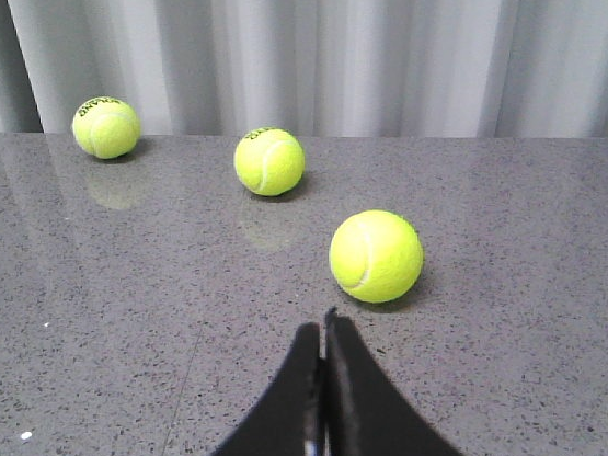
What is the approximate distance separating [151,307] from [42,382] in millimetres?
85

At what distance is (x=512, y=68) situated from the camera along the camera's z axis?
25.64 inches

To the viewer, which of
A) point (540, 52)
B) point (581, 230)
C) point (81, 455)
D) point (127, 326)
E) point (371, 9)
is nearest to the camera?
point (81, 455)

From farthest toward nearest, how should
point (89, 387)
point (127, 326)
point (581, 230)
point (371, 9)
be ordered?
point (371, 9) > point (581, 230) > point (127, 326) > point (89, 387)

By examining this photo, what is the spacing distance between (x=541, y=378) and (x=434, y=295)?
3.79 inches

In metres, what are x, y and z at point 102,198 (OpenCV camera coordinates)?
(-0.202, -0.029, 0.548)

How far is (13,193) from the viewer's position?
56.2 centimetres

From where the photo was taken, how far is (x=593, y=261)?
436mm

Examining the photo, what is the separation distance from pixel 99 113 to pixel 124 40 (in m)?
0.112

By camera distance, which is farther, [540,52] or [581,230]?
[540,52]

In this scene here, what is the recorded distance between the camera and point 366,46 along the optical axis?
62.3 centimetres

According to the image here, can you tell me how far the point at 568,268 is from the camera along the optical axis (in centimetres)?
42.9

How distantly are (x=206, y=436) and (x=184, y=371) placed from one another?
53mm

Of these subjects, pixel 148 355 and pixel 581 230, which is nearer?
pixel 148 355

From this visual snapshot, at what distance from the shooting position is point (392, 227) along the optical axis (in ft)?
1.223

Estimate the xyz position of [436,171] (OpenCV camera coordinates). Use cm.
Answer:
(14.8, -6.3, 59.3)

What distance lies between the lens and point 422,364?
34.4cm

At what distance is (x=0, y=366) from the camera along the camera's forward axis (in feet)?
1.157

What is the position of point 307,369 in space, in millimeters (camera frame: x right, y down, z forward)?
(1, 24, 93)

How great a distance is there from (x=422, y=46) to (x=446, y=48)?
0.029m

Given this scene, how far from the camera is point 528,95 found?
0.670 meters

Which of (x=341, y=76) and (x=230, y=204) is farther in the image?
(x=341, y=76)

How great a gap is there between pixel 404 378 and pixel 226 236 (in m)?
0.215
